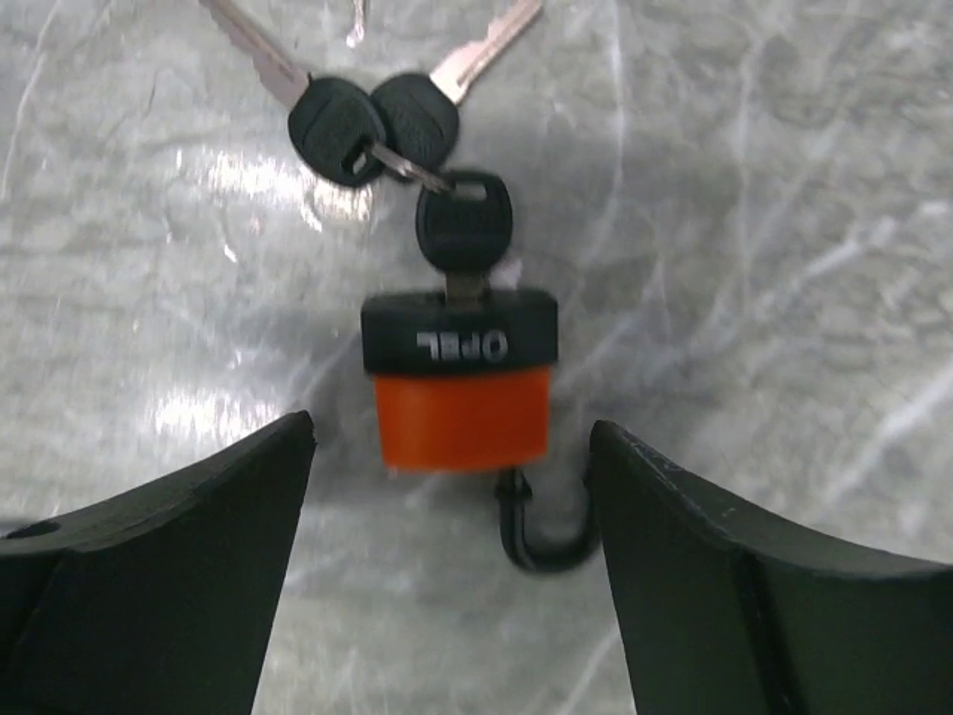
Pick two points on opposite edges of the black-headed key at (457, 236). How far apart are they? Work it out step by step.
True size ≈ 2.2 cm
Endpoints: (417, 236), (511, 236)
Size in pixels = 511 - 417 = 94 px
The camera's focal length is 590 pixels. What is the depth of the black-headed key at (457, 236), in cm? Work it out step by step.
Distance = focal length × true size / size in pixels = 590 × 2.2 / 94 = 13.8 cm
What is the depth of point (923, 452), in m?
0.175
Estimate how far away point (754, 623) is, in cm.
6.3
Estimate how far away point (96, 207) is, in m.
0.141
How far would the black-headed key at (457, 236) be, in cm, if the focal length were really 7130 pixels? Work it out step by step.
Distance = focal length × true size / size in pixels = 7130 × 2.2 / 94 = 166.9 cm
